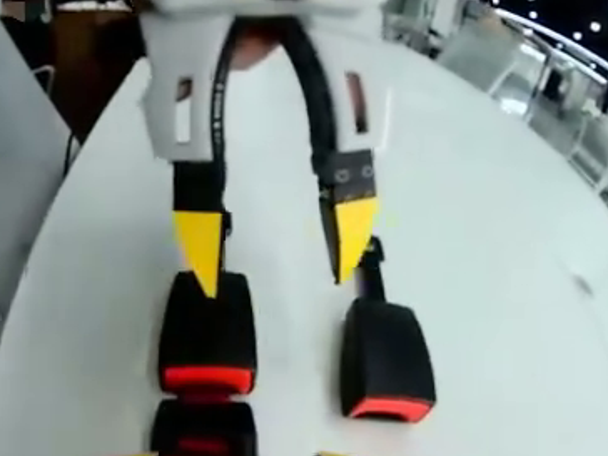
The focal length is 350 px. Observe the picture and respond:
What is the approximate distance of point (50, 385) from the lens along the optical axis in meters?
0.14

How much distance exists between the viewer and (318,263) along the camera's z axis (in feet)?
0.87

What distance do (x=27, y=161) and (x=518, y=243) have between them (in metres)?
0.53

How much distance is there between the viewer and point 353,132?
14.2 cm

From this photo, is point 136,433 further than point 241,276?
No

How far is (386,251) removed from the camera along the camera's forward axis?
0.967ft

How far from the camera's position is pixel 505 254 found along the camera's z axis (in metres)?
0.35

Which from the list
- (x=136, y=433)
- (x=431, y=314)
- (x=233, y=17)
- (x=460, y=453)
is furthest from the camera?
(x=431, y=314)

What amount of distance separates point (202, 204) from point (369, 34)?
0.10m

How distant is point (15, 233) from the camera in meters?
0.22

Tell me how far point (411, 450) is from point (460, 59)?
1.73m

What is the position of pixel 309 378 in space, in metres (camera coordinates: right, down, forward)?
(0.006, 0.085, 0.191)

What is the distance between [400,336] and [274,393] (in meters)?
0.08

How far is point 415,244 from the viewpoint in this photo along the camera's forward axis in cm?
31.4

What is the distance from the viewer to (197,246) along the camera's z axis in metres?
0.14

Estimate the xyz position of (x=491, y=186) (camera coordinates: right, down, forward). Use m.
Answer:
(0.286, -0.075, 0.481)

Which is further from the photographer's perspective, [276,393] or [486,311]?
[486,311]

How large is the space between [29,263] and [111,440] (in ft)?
0.50

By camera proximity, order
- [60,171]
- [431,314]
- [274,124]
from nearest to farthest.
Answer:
[431,314] → [60,171] → [274,124]

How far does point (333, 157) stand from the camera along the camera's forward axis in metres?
0.14

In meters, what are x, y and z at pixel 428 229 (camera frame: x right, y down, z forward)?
(0.124, -0.003, 0.338)

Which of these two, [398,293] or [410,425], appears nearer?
[410,425]

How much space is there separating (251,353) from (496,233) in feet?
1.13
